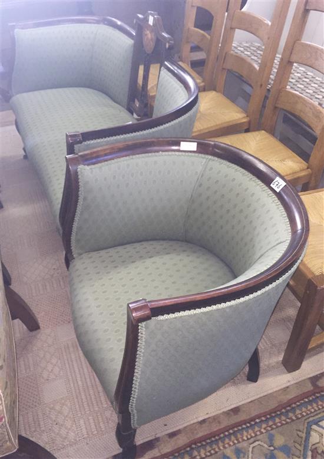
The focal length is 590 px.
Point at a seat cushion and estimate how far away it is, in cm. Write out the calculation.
Pixel: (129, 285)
Edge pixels: (76, 333), (197, 246)
Size in the image = √((197 − 76)² + (333 − 246)²) = 149 px
Actual size ≈ 42.0 cm
Distance from the camera = focal length × actual size ÷ size in the image = 590 × 42.0 ÷ 149 = 166.3 cm
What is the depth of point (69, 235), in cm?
173.9
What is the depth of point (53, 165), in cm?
218.1
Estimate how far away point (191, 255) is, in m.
1.742
